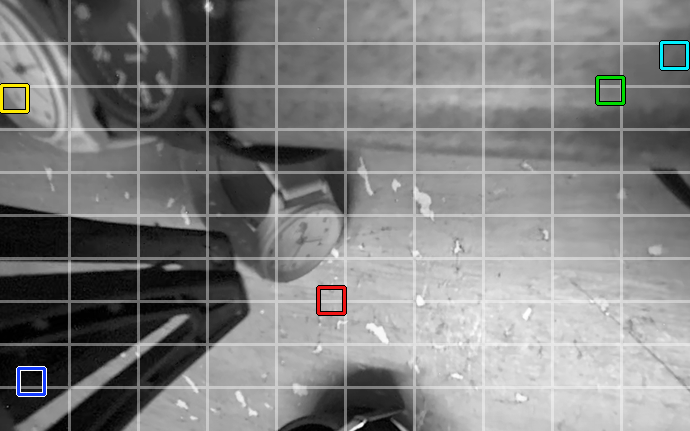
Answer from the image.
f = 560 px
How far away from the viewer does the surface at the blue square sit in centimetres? Maybe 16.2 centimeters.
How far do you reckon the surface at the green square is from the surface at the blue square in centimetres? Looks like 15.6 centimeters.
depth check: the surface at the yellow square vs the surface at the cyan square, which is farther The surface at the yellow square is farther.
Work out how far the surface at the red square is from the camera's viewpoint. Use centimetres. About 21.1 centimeters.
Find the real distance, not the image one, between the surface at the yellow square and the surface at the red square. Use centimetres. Around 11.2 centimeters, point to point.
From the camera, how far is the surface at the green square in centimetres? 6.3 centimeters.
